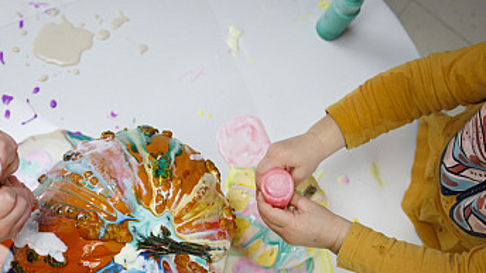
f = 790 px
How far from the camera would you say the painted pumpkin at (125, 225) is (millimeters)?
962 millimeters.

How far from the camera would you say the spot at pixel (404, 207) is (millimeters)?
1229 millimeters.

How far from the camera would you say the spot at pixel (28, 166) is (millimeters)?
1202 millimeters.

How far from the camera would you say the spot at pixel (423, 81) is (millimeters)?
1094 millimeters.

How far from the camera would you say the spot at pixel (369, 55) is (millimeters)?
1275 millimeters.

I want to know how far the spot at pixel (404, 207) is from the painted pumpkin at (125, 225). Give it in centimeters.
50.8 centimeters.

